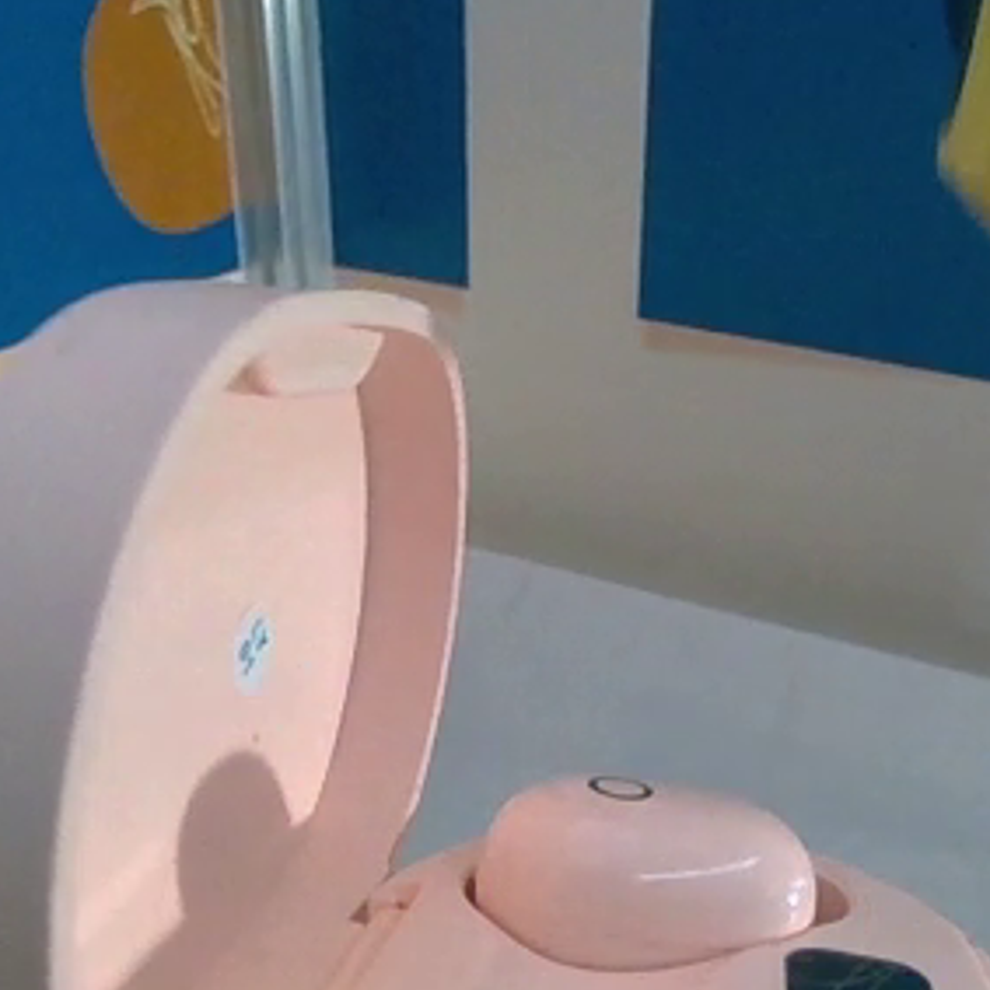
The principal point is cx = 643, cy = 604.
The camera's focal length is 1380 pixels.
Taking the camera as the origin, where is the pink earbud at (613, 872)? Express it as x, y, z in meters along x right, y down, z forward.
-0.002, 0.016, 0.084
